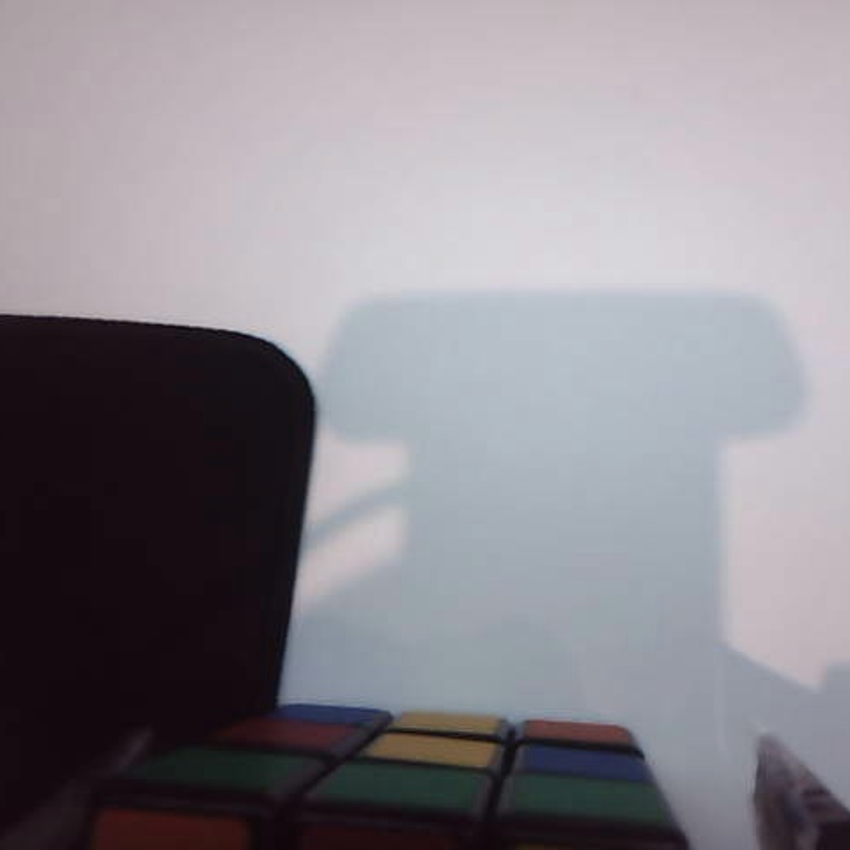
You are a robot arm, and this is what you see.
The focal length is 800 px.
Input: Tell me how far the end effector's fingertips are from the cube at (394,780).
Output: 9 mm
